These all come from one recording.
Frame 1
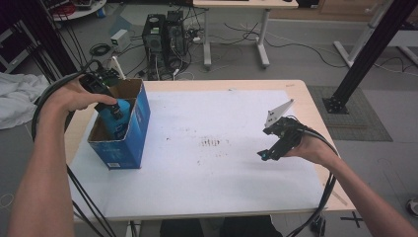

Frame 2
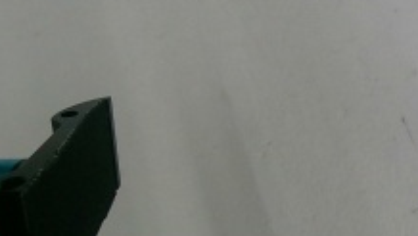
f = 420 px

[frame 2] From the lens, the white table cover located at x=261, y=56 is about 219 millimeters away.
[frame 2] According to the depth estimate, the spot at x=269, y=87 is 215 millimeters from the camera.
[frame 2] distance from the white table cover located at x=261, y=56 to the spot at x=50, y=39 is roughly 112 millimeters
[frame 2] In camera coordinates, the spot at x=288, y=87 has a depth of 215 millimeters.
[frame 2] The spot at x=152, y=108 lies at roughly 215 millimeters from the camera.
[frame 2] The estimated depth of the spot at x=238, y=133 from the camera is 211 millimeters.
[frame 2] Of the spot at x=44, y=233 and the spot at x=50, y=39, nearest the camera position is the spot at x=44, y=233.
